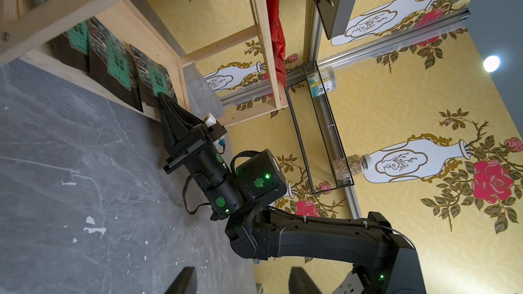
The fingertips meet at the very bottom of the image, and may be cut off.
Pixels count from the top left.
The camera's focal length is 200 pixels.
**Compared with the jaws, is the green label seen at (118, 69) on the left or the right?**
left

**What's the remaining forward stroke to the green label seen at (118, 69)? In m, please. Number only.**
0.210

